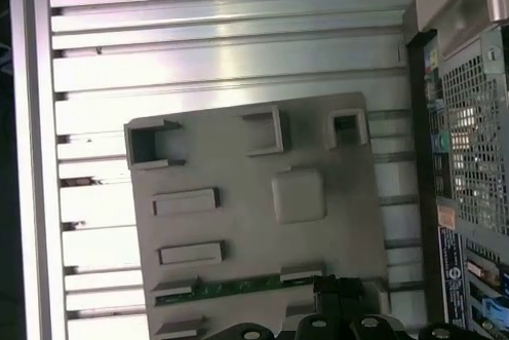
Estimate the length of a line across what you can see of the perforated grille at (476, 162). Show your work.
True size ≈ 11.1 cm
Opposite edges: (467, 62), (483, 226)
Apparent size = √((483 − 467)² + (226 − 62)²) = 165 px
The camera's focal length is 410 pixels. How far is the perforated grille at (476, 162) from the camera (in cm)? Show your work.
Depth = focal length × true size ÷ apparent size = 410 × 11.1 ÷ 165 = 27.6 cm
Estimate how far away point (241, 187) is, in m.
0.361
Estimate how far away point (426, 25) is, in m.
0.311
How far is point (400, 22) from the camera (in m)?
0.379
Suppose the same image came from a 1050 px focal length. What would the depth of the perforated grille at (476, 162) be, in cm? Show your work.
Depth = focal length × true size ÷ apparent size = 1050 × 11.1 ÷ 165 = 70.6 cm
